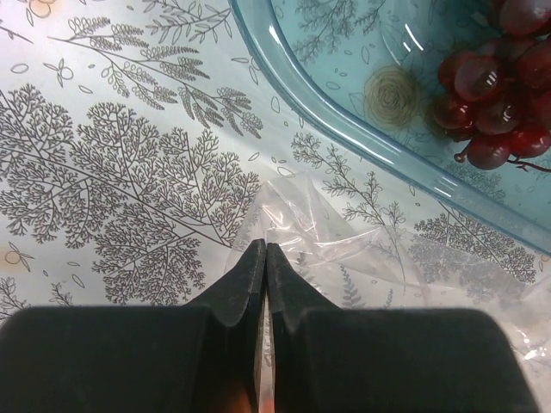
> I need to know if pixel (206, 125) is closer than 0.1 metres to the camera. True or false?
False
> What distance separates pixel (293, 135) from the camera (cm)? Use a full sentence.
From the viewpoint of this photo, pixel (293, 135) is 20 centimetres away.
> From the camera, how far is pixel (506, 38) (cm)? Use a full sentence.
The distance between the lens and pixel (506, 38) is 17 centimetres.
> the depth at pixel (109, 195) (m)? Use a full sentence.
Seen from the camera, pixel (109, 195) lies at a depth of 0.18 metres.
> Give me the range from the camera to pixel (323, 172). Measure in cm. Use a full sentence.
The z-distance from the camera to pixel (323, 172) is 20 centimetres.
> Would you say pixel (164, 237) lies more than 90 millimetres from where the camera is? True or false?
True
